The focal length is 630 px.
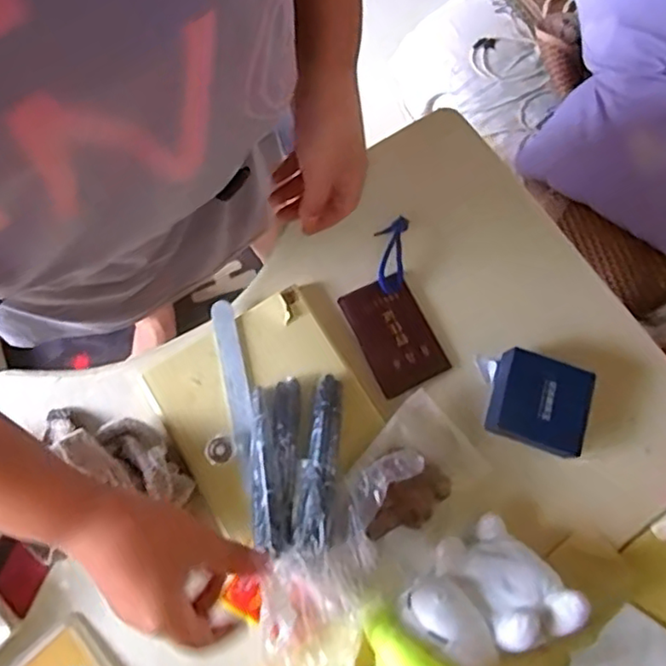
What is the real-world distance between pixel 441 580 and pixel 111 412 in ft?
1.06

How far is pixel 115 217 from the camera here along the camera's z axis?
0.34 metres

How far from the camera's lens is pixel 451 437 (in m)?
0.60

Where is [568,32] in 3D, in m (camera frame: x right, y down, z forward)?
(0.418, -0.539, 1.085)

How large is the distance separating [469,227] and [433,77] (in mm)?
576

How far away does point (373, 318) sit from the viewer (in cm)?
62.1

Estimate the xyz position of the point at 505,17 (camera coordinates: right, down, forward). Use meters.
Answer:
(0.315, -0.581, 1.106)

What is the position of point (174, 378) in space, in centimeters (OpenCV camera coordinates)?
(-14.8, 3.8, 58.6)

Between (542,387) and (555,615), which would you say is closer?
(555,615)

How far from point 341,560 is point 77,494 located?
0.754 ft

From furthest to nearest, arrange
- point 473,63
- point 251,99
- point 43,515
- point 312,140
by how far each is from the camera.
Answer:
point 473,63
point 312,140
point 43,515
point 251,99

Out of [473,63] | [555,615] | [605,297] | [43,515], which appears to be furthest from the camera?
[473,63]

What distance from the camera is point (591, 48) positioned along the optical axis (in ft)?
3.23

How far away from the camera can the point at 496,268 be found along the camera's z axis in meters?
0.69

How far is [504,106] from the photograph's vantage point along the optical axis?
107.9 cm

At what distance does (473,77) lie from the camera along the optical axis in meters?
1.09

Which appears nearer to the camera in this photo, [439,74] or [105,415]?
[105,415]

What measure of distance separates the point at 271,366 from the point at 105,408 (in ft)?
0.53

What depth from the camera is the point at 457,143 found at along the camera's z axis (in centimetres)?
69.6

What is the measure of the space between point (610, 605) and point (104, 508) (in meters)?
0.45

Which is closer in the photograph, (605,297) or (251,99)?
(251,99)

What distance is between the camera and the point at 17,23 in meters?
0.18

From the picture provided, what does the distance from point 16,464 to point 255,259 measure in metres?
1.07
